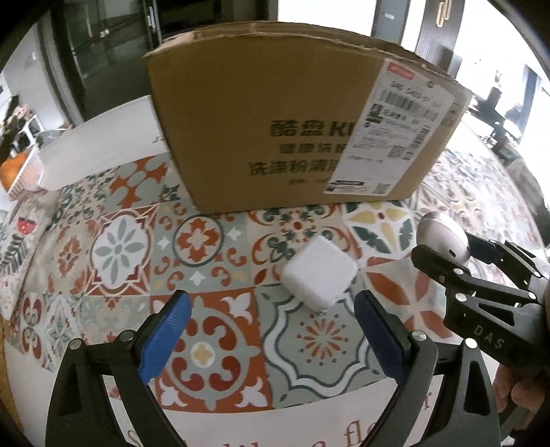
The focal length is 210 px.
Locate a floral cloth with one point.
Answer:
[17,237]

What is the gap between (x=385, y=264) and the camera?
173 mm

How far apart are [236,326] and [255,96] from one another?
15.4 cm

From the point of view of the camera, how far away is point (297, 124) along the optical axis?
0.117 metres

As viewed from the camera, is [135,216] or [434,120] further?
[135,216]

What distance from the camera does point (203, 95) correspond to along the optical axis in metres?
0.091

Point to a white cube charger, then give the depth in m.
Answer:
(318, 277), 0.138 m

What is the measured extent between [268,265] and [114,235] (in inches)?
6.67

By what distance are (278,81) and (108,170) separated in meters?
0.290

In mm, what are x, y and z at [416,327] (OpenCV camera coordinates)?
(128, 83, 143)

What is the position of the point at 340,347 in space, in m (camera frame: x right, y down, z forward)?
(0.052, 0.087, 0.139)

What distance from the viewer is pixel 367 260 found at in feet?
0.576

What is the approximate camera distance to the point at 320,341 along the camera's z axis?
0.467 feet

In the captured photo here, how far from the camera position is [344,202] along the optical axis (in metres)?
0.200

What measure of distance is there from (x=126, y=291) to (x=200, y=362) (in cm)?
9.4

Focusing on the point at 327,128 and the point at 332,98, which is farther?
the point at 327,128

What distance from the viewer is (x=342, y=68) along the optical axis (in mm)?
83

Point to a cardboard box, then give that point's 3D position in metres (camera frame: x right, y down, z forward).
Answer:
(292, 127), at (0.012, -0.066, 0.118)

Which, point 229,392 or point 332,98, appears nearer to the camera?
point 332,98

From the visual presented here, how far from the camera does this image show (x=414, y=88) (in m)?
0.088
